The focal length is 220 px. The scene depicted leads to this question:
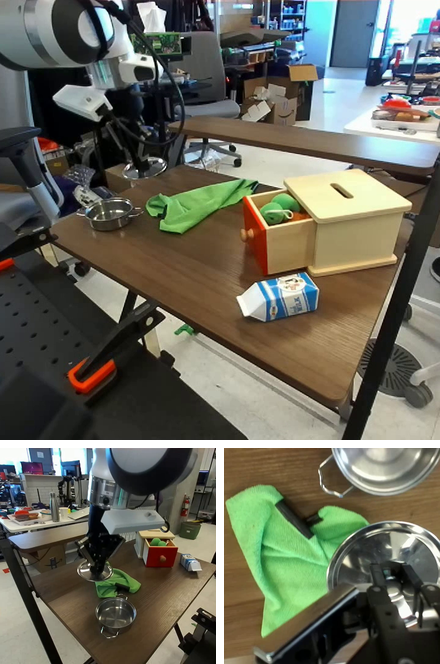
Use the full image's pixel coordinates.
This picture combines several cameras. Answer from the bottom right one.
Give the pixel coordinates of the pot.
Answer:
(386, 475)

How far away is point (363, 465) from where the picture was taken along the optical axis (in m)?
0.210

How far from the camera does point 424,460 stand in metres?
0.208

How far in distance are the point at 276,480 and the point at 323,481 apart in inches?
1.86

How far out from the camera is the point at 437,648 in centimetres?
8.1

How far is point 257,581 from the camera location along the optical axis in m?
0.274

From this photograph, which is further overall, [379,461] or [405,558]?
[379,461]

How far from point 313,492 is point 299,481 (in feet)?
0.059

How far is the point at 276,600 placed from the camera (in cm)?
29.3

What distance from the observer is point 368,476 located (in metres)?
0.215

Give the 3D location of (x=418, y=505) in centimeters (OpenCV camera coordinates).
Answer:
(9.8, -5.7, 24.1)

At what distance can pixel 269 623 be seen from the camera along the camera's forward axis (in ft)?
1.043

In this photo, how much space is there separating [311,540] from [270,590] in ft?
0.294

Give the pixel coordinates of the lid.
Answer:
(357, 556)

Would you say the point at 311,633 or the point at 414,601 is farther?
the point at 414,601

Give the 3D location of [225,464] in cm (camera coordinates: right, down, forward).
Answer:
(-10.2, -8.9, 22.7)

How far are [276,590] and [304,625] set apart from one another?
0.663ft

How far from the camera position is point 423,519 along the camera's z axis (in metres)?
0.249
